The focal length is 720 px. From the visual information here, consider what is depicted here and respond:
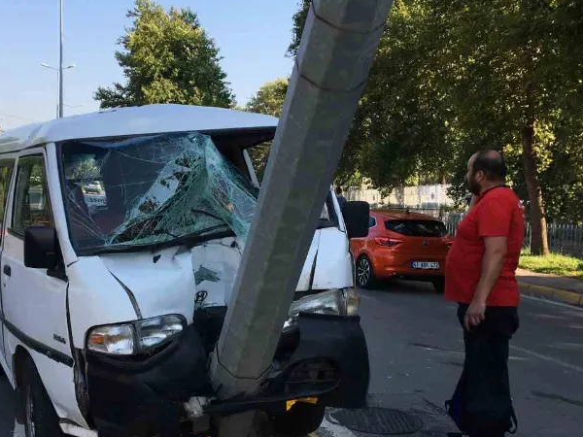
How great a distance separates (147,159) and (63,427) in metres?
1.58

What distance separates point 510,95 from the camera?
1708 cm

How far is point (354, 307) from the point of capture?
3.95 m

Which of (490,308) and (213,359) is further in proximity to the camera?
(490,308)

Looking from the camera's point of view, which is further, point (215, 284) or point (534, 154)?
point (534, 154)

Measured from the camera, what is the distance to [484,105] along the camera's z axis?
1657 cm

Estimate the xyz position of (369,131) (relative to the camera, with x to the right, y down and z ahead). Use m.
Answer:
(2.62, -2.95, 25.04)

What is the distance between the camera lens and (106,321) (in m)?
3.24

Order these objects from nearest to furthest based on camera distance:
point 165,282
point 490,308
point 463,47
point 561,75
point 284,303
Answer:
point 284,303 → point 165,282 → point 490,308 → point 561,75 → point 463,47

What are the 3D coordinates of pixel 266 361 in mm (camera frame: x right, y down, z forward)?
(-110, 631, 3136)

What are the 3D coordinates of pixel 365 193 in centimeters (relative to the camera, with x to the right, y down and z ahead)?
(387, -128, 3859)

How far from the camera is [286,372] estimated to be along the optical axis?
11.5ft

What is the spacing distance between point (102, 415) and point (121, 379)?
0.21 metres

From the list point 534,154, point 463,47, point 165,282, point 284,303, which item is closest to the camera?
point 284,303

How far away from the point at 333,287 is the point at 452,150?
2448cm

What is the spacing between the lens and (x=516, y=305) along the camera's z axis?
4.54m

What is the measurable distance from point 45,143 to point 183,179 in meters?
0.88

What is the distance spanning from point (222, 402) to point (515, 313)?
6.89 ft

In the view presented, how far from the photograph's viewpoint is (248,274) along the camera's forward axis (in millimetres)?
2834

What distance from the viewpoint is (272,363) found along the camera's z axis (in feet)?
11.4

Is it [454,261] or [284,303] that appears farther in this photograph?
[454,261]

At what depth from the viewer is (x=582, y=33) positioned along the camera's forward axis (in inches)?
403

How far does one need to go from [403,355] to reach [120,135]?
4456 mm
